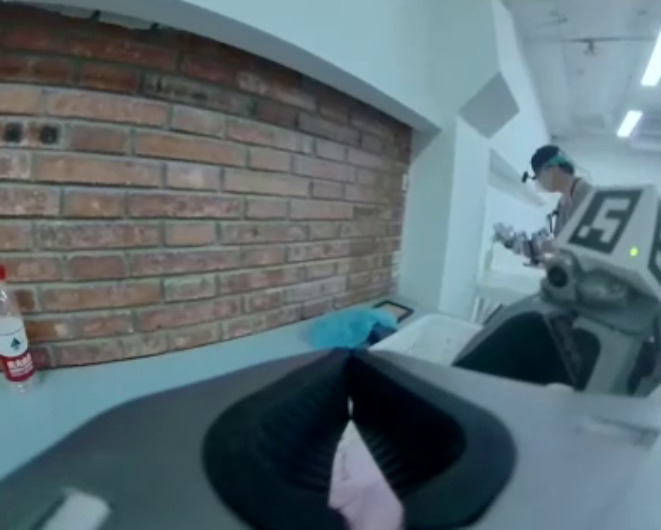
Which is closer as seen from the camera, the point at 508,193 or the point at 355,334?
the point at 355,334

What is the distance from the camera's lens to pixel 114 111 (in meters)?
0.342

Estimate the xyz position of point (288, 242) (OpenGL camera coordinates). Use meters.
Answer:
(-0.111, 0.058, -0.673)

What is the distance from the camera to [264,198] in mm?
597

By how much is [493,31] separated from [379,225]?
2.771 ft

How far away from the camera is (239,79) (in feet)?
1.541

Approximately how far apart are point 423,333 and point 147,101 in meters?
0.626

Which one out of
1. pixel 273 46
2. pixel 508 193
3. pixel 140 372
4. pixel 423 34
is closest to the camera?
pixel 273 46

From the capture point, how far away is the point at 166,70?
14.60 inches

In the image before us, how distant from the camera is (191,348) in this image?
0.565 meters

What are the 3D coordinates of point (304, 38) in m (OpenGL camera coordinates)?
(-0.060, 0.458, -0.401)

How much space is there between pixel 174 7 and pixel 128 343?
2.110ft

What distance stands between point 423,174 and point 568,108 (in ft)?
14.219

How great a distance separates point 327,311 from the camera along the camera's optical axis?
0.833 m

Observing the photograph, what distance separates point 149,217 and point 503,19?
1.409 metres

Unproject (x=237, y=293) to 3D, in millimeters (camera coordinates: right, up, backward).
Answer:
(-225, -73, -612)

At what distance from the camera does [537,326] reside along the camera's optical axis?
0.535 ft

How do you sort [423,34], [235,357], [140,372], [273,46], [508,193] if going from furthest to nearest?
[508,193]
[423,34]
[235,357]
[140,372]
[273,46]

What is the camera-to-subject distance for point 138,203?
1.389 ft

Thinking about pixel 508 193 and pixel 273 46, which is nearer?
pixel 273 46

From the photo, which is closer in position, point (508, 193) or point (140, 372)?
point (140, 372)

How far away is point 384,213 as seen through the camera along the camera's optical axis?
0.911m

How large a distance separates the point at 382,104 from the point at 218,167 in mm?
512
